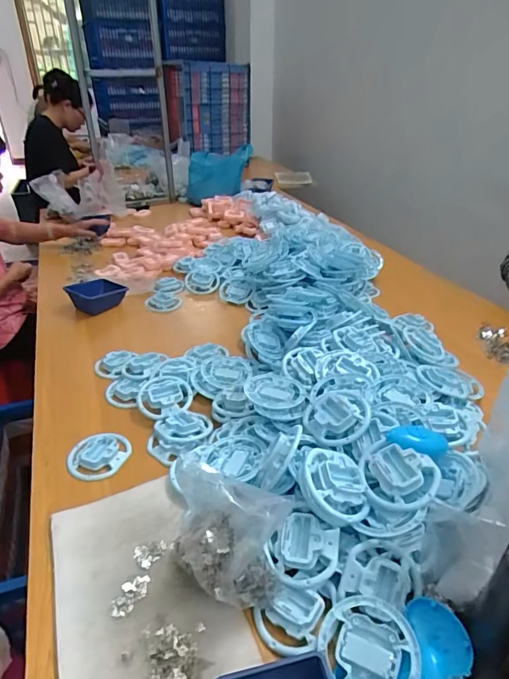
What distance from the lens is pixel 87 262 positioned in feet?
4.703

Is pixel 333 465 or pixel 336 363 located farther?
pixel 336 363

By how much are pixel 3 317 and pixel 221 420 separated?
91.0cm

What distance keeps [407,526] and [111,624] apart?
372 mm

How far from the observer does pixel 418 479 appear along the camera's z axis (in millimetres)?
561

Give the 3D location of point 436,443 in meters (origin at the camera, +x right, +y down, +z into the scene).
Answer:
(0.254, 0.145, 0.616)

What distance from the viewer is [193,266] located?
1361 millimetres

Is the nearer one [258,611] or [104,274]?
[258,611]

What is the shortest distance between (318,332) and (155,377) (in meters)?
0.346

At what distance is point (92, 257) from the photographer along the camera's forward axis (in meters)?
1.488

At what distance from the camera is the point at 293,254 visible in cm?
130.4

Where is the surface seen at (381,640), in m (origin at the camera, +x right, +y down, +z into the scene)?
(0.139, 0.328, 0.486)

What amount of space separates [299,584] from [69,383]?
752 mm

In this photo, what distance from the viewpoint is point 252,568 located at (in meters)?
0.518

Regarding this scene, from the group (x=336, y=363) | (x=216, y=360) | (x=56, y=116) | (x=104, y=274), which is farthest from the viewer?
(x=56, y=116)

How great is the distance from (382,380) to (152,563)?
1.487 ft

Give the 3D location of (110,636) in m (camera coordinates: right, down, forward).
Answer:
(-0.167, 0.344, 0.513)

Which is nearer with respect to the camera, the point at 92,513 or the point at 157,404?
the point at 92,513

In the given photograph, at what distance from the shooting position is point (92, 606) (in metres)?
0.542

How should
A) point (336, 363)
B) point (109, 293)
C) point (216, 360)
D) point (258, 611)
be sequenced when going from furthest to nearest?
point (109, 293) > point (216, 360) > point (336, 363) > point (258, 611)

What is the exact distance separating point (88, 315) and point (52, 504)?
0.591 m

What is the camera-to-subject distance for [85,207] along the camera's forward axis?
67.49 inches

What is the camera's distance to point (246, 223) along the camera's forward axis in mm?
1670
